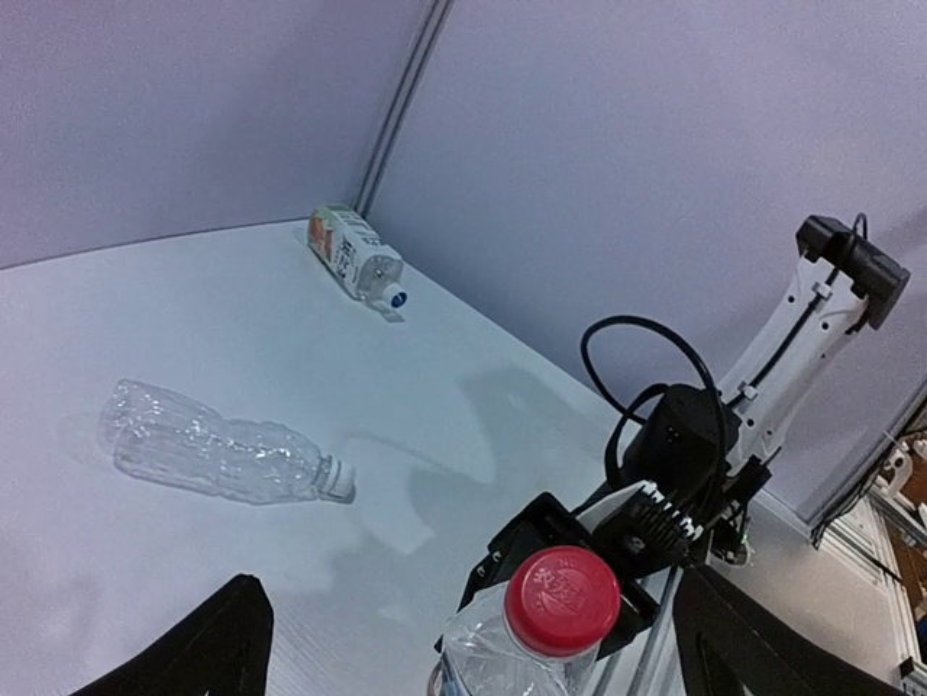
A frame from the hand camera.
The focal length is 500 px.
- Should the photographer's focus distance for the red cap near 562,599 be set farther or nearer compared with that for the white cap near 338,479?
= nearer
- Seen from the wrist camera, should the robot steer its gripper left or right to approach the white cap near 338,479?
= left
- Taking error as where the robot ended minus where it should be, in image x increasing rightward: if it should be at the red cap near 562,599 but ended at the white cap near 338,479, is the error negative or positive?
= negative
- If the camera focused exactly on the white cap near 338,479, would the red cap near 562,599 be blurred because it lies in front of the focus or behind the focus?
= in front of the focus
